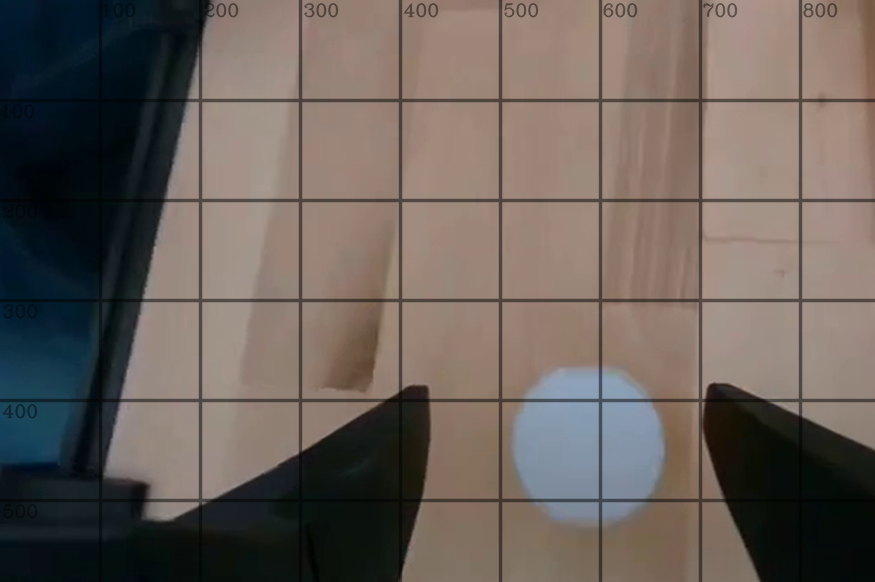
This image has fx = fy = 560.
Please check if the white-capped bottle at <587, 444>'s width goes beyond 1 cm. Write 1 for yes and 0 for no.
1
